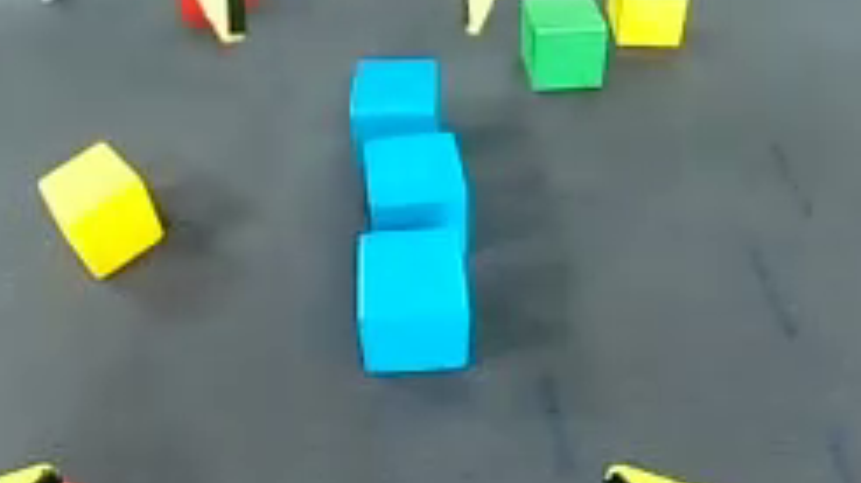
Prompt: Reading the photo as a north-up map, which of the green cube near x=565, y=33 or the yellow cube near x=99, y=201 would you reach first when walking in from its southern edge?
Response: The yellow cube

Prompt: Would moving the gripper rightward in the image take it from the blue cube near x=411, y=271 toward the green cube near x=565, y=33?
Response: Yes

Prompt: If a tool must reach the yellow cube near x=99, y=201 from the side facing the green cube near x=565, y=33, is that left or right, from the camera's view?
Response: Right

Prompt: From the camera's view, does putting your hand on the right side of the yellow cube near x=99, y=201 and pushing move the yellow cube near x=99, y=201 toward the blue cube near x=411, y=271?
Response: No

